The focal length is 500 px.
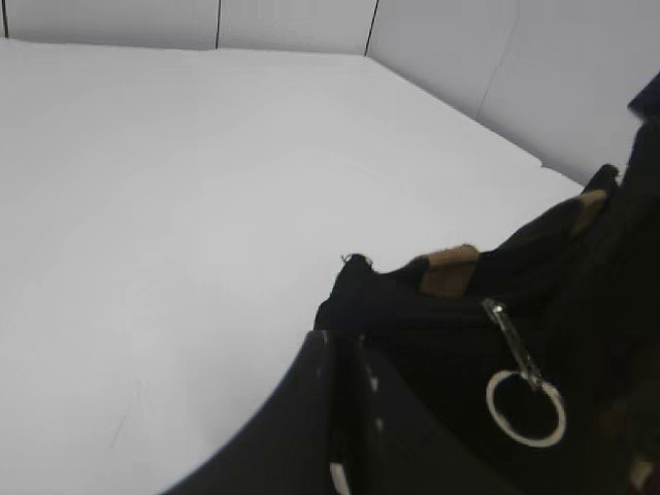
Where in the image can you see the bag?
(433, 310)

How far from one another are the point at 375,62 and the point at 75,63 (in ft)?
1.857

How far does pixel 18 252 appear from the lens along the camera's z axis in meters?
0.386

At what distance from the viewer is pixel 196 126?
24.89 inches

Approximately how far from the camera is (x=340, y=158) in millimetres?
630

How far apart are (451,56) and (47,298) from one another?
763 mm

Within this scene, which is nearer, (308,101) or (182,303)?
(182,303)

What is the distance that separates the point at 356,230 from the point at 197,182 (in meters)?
0.172

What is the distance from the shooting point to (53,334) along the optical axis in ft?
1.081

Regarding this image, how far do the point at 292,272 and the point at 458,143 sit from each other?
0.419 m

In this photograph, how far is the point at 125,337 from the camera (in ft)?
1.113

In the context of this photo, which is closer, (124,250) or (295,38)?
(124,250)

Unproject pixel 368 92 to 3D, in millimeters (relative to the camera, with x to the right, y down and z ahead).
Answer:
(60, -241, 871)

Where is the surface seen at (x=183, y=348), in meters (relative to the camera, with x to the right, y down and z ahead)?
(-0.101, 0.078, 0.342)

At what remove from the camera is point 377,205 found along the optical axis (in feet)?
1.797

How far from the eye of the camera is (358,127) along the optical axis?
730 mm

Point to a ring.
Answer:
[560,405]

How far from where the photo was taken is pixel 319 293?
0.410 meters

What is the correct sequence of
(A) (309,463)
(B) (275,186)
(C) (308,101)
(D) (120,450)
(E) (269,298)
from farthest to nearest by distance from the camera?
(C) (308,101), (B) (275,186), (E) (269,298), (D) (120,450), (A) (309,463)
